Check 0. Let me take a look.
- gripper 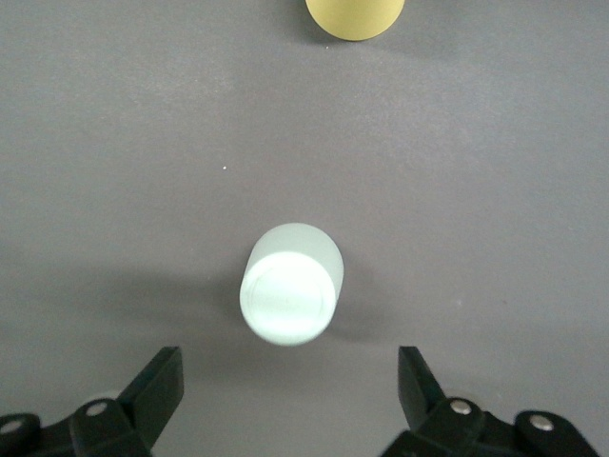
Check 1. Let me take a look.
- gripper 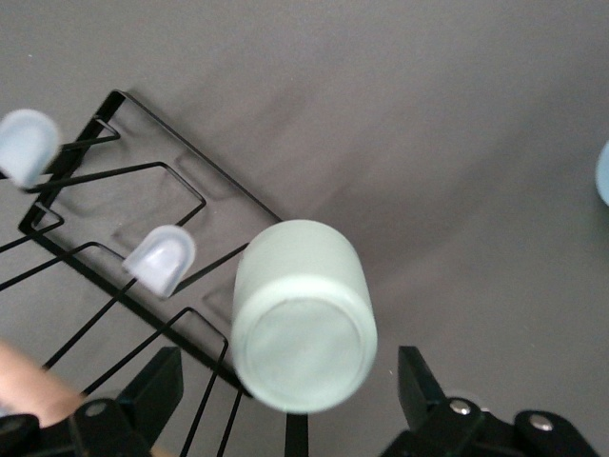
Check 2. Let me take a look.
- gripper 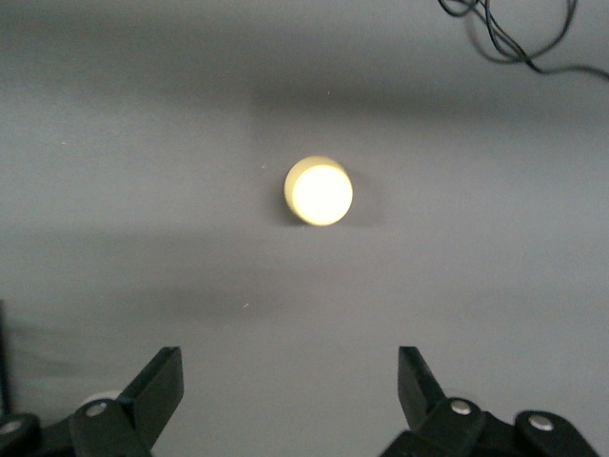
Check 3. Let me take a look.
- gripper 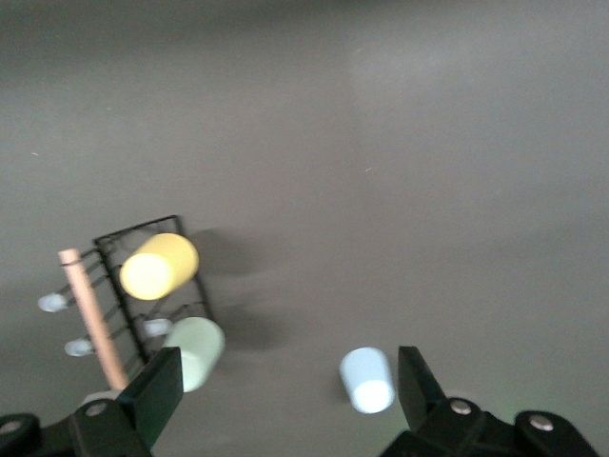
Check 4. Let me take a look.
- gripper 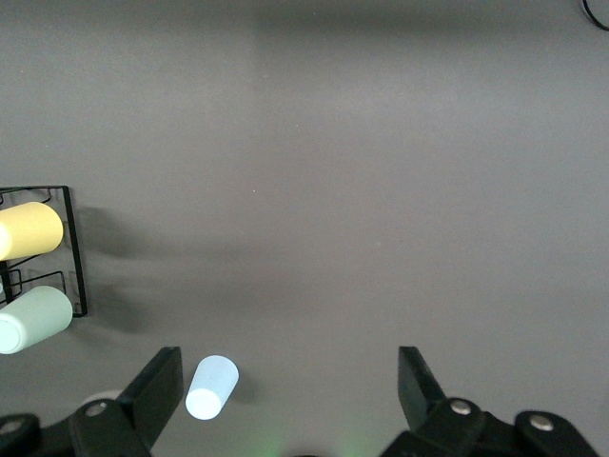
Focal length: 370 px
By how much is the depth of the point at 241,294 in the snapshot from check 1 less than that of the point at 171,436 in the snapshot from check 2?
0.338 metres

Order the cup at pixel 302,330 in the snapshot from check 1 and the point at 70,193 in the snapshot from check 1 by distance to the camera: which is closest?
The cup at pixel 302,330 in the snapshot from check 1

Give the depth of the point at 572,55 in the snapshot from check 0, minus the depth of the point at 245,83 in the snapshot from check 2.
-0.134 metres

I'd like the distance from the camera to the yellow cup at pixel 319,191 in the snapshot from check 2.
0.347 metres

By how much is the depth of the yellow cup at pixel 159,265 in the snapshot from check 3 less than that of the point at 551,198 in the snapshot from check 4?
0.139 metres

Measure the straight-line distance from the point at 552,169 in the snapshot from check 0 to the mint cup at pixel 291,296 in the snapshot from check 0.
0.231 metres

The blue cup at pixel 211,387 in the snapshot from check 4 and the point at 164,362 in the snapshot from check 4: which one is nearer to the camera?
The point at 164,362 in the snapshot from check 4

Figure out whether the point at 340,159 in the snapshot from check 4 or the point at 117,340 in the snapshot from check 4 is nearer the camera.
The point at 340,159 in the snapshot from check 4

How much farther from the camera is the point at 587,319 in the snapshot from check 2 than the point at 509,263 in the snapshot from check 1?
0.179 metres

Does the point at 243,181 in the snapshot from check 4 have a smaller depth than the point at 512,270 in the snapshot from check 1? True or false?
False

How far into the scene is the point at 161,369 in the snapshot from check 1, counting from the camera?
0.131 metres

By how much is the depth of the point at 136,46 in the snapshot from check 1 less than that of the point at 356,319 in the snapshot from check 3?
0.362 metres

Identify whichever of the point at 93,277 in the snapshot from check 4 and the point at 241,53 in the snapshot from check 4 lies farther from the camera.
The point at 93,277 in the snapshot from check 4

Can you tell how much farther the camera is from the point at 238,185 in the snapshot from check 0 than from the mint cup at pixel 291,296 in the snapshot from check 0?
0.081 metres

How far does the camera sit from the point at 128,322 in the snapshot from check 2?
0.456 metres

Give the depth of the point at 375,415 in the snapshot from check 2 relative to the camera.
0.498 metres

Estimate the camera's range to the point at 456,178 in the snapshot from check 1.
0.289 metres

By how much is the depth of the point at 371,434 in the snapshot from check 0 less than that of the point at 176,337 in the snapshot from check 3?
0.172 metres

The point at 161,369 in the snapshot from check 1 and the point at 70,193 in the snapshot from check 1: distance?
0.209 metres

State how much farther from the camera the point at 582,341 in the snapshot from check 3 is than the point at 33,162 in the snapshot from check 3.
0.119 metres

